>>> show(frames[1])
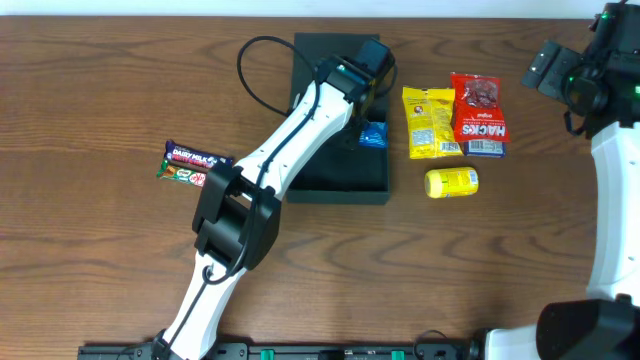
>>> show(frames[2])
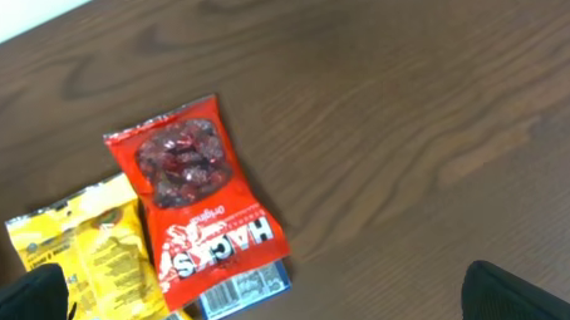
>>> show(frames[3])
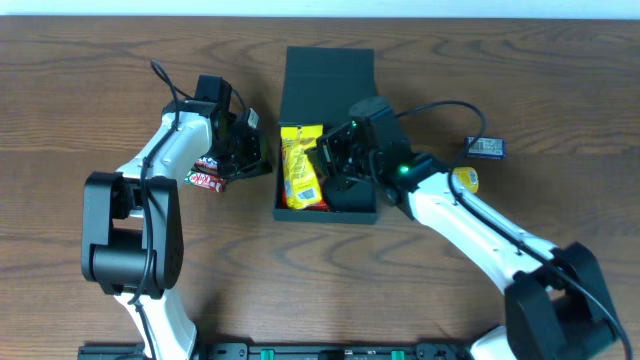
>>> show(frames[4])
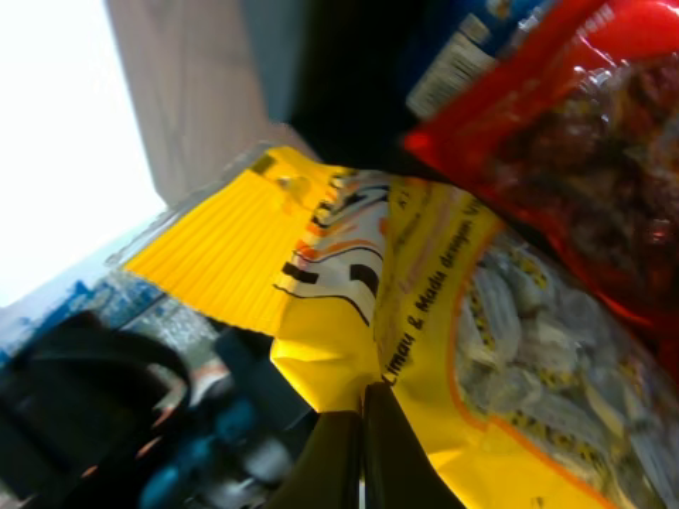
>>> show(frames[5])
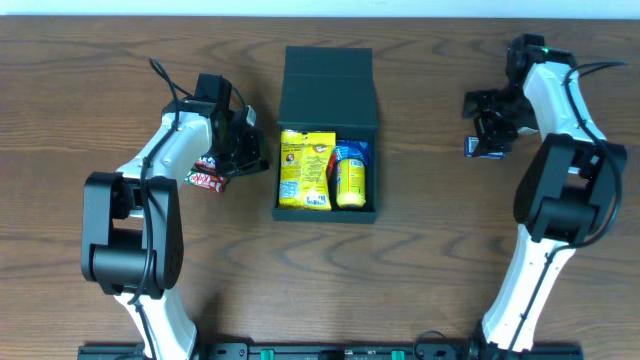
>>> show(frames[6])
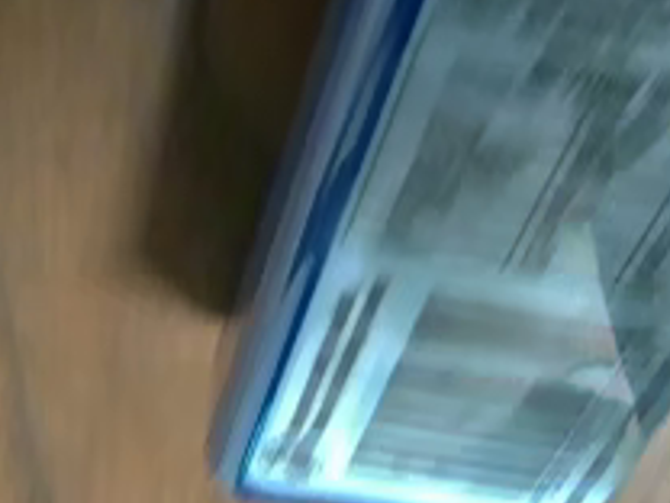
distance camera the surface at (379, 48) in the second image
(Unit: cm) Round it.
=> 42 centimetres.
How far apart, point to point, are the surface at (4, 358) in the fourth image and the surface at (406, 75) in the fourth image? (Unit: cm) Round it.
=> 108 centimetres.
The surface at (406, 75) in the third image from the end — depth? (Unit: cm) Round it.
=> 17 centimetres.
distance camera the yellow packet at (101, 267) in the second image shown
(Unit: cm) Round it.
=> 33 centimetres.
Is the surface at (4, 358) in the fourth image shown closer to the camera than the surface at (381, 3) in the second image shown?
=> Nope.
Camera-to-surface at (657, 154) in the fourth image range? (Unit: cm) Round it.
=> 12 centimetres.
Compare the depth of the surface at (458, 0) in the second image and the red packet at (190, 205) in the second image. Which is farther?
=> The surface at (458, 0) in the second image.
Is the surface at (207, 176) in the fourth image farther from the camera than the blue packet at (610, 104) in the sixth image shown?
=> Yep.
